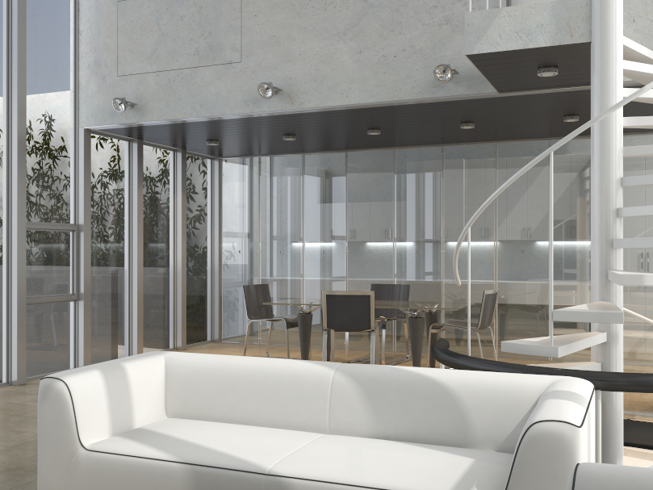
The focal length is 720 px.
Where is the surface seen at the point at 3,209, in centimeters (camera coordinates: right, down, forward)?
(-318, -35, 714)

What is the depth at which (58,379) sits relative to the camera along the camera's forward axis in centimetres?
356

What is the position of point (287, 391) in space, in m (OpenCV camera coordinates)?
(-0.21, 0.78, 3.82)

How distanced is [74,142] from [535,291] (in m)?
5.64

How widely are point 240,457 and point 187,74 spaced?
5.10 metres

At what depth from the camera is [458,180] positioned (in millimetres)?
9068

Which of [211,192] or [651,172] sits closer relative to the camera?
[651,172]

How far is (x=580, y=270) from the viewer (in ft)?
27.8

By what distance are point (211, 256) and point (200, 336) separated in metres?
1.17

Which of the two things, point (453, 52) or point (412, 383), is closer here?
point (412, 383)

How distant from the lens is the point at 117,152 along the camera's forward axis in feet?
28.4

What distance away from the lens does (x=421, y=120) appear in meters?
7.49

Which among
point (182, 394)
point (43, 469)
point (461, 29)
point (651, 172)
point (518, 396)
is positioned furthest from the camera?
point (651, 172)

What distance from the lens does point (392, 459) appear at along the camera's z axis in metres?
3.18

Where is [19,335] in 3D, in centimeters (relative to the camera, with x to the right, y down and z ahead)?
(-303, 90, 716)

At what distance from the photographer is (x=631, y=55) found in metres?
5.14

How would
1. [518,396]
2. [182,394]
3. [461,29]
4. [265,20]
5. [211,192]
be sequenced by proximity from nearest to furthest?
[518,396], [182,394], [461,29], [265,20], [211,192]

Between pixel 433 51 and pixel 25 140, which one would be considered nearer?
pixel 433 51

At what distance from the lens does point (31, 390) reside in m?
6.88

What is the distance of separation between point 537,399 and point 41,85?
20.7 feet

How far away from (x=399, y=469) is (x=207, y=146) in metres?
6.99

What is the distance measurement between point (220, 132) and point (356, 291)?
2562 mm

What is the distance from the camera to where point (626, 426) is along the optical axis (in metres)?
5.57
